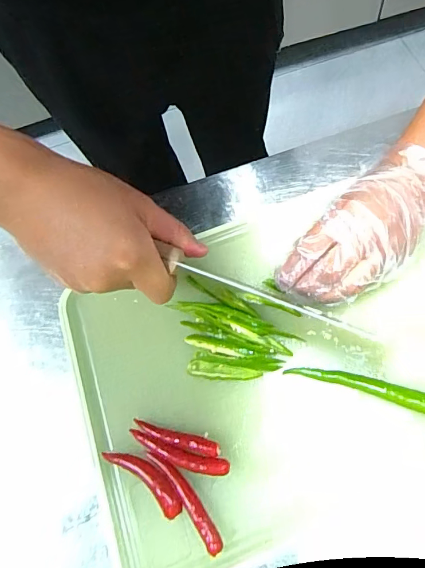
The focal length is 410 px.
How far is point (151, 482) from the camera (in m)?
0.292
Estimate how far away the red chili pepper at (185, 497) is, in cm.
29.2
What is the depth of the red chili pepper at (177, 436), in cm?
30.8
